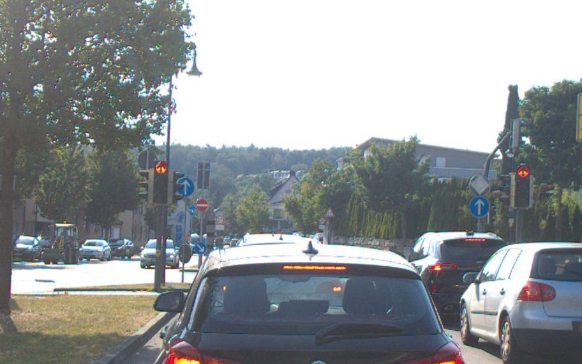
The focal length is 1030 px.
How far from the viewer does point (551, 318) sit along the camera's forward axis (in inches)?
471

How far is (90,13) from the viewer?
55.5ft

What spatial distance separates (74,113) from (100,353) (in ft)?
19.7

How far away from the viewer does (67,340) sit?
13.5m

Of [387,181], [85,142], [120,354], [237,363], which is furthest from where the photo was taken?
[387,181]

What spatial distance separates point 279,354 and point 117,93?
38.6ft

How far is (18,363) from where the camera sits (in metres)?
10.8

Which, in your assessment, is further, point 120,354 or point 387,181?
point 387,181

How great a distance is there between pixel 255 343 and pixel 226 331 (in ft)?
0.52

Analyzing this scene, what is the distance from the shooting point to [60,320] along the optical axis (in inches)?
662

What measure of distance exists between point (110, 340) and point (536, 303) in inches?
214

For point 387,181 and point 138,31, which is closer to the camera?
point 138,31

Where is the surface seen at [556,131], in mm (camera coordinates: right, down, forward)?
(13601, -2446, 53368)

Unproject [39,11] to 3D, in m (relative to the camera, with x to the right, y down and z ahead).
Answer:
(-4.04, -2.61, 16.61)

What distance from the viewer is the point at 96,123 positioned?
16350 mm

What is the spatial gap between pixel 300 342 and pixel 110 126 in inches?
490

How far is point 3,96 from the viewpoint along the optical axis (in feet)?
54.5

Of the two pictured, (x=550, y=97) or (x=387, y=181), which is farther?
(x=387, y=181)

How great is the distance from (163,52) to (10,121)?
2.91 m

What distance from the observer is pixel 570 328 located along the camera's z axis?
11958 mm

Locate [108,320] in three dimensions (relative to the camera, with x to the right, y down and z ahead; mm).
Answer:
(-3004, 2180, 16876)

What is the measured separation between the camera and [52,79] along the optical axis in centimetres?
1509

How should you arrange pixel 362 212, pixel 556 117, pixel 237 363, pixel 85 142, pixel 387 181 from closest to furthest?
pixel 237 363, pixel 85 142, pixel 556 117, pixel 387 181, pixel 362 212
